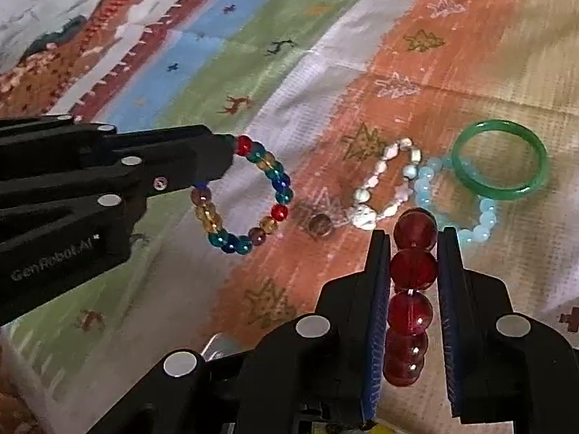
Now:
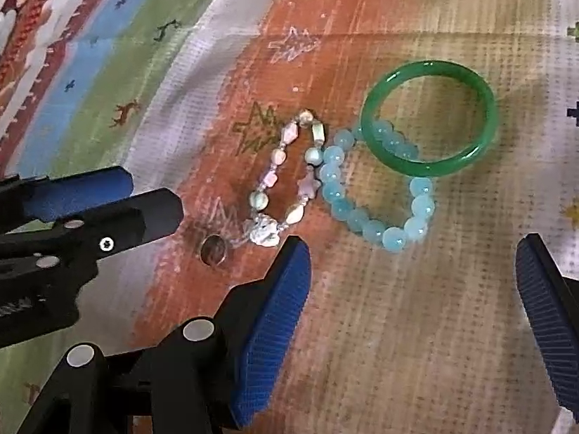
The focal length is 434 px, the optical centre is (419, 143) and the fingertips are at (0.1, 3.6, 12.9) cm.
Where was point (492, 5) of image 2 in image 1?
[552, 89]
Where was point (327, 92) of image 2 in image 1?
[422, 128]
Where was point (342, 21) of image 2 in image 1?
[437, 77]
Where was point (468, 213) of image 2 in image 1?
[518, 229]
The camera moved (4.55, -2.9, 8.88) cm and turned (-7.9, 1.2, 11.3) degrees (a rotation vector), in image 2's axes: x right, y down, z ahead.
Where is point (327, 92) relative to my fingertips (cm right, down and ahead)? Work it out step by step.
In image 1: (422, 128)
Lens distortion: small
Corrected for the turn = (422, 128) rotated by (7.9, -1.2, -11.3) degrees = (404, 68)
Parallax in x = 404 - 327 = 77 px
Pixels from centre = 404 - 419 = -15 px
Depth = (focal length * move right - pixels from centre * move ahead) / parallax = (434 * 4.55 - (-15) * 8.88) / 77 = (1974.7 - (-133.2)) / 77 = 2107.9 / 77 = 27.4 cm
Right of the camera = (x - centre x) * depth / focal length = (327 - 419) * 27.4 / 434 = -5.8 cm
Down from the camera = (y - centre y) * depth / focal length = (92 - 143) * 27.4 / 434 = -3.2 cm
Offset = (right, down, depth) - fingertips = (-5.8, -3.2, 27.4) - (0.1, 3.6, 12.9) = (-5.9, -6.8, 14.5) cm
Would closing now pinch that exact spot? no
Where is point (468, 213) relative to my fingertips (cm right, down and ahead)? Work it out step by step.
In image 1: (518, 229)
Lens distortion: small
Corrected for the turn = (518, 229) rotated by (7.9, -1.2, -11.3) degrees = (516, 149)
Parallax in y = 149 - 213 = -64 px
Pixels from centre = 149 - 143 = 6 px
Depth = (focal length * move down - pixels from centre * move ahead) / parallax = (434 * (-2.9) - 6 * 8.88) / (-64) = (-1258.6 - 53.28) / (-64) = -1311.88 / (-64) = 20.5 cm
Right of the camera = (x - centre x) * depth / focal length = (468 - 419) * 20.5 / 434 = 2.3 cm
Down from the camera = (y - centre y) * depth / focal length = (213 - 143) * 20.5 / 434 = 3.3 cm
Offset = (right, down, depth) - fingertips = (2.3, 3.3, 20.5) - (0.1, 3.6, 12.9) = (2.2, -0.3, 7.6) cm
Would closing now pinch that exact spot? no
